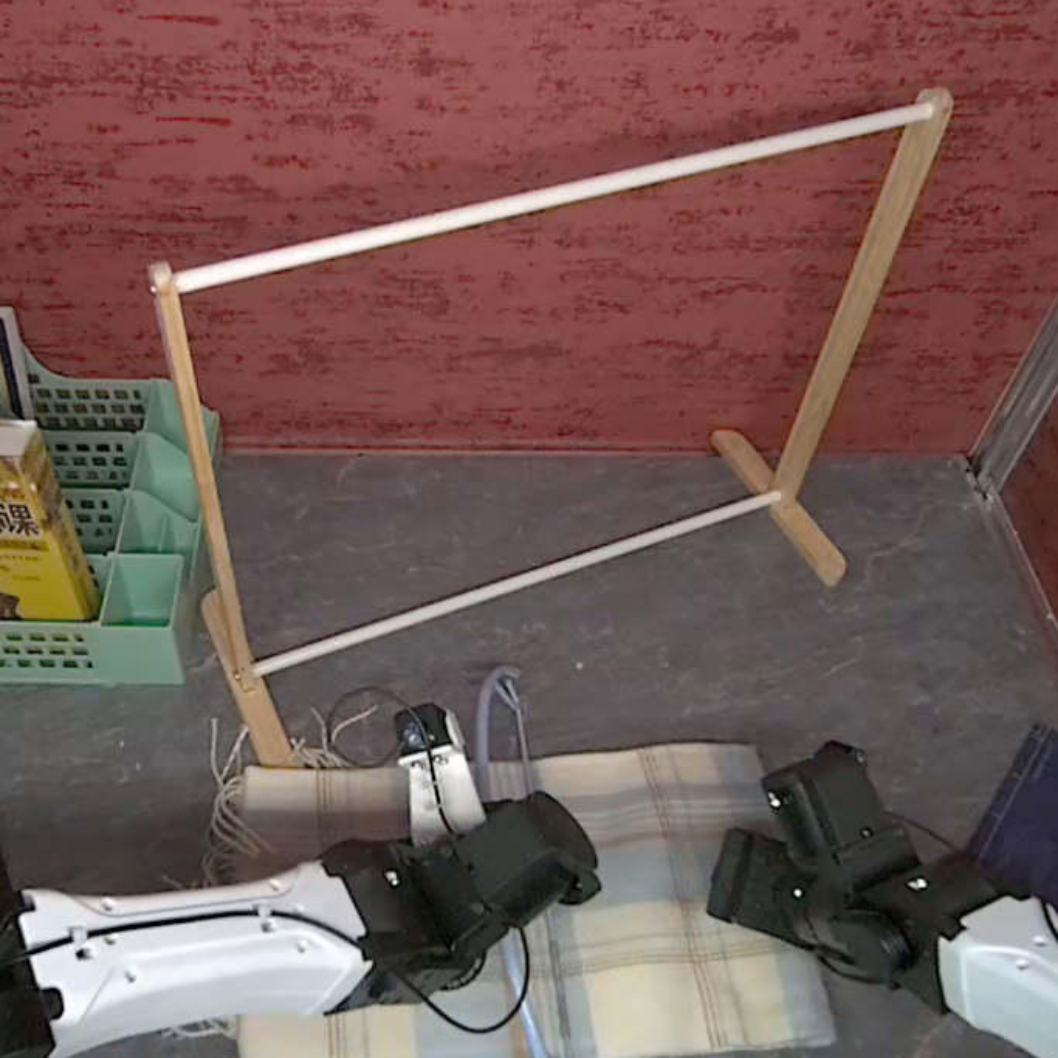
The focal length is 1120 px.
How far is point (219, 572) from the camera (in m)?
0.901
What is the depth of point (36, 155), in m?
0.994
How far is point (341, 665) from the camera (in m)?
1.065
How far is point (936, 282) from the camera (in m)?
1.100
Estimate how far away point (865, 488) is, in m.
1.209
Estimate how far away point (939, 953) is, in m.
0.599
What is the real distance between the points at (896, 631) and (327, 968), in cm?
76.3
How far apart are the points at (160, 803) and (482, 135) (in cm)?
64.4
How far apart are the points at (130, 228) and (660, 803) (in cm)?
70.8
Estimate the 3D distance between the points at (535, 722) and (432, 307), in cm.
42.0
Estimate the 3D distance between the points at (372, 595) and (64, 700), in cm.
30.9
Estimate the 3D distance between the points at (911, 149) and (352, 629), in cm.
62.0
